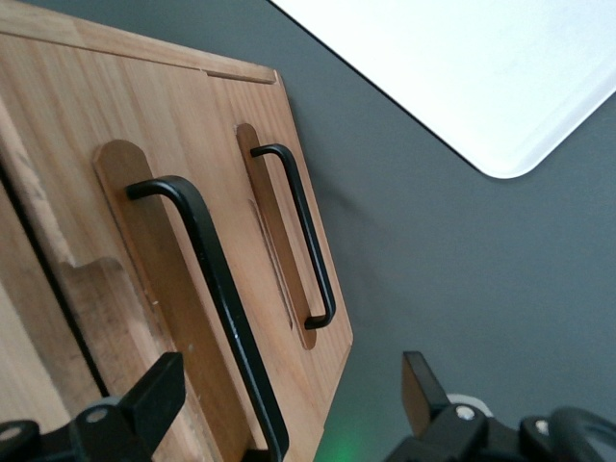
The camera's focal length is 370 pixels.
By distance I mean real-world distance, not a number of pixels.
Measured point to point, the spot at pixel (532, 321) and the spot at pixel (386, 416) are 23.4 cm apart.
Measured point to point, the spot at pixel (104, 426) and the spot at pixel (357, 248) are 36.9 cm apart.
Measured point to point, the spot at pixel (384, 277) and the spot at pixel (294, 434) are 22.1 cm apart.
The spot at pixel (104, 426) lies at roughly 9.5 cm from the camera.
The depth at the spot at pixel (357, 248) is 44.7 cm.
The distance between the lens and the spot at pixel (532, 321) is 40.8 cm.
